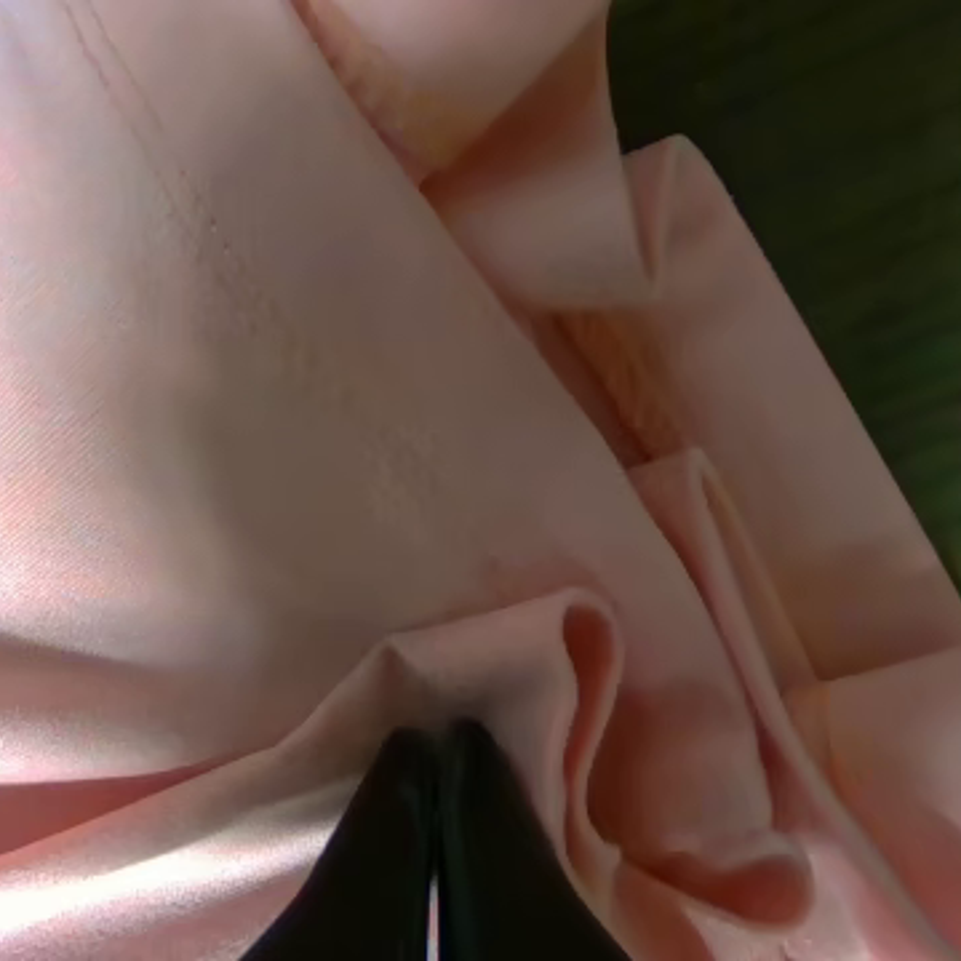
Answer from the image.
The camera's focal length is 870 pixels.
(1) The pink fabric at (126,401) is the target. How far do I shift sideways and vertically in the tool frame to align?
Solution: 0.034 m left, 0.040 m up
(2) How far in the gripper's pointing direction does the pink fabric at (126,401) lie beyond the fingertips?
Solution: 0.017 m
